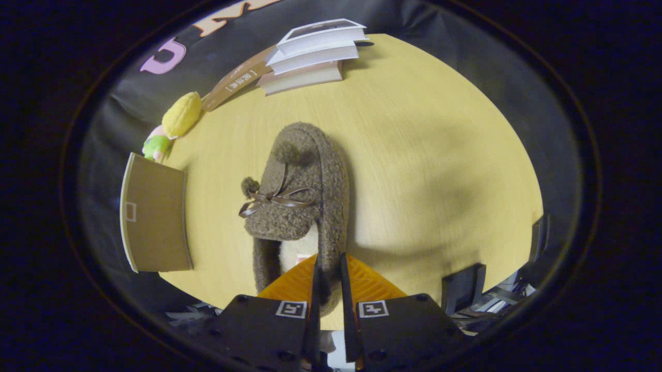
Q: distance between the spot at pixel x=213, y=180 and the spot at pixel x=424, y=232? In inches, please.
I get 14.0 inches.
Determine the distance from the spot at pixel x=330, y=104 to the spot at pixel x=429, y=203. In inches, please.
Approximately 8.6 inches.
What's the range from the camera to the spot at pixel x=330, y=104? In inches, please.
I'd say 9.2 inches.
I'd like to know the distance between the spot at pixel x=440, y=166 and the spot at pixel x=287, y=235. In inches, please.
Best guess: 7.5 inches.
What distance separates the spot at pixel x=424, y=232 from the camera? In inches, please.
It's 6.5 inches away.
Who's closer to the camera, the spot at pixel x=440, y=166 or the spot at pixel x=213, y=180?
That would be the spot at pixel x=440, y=166.
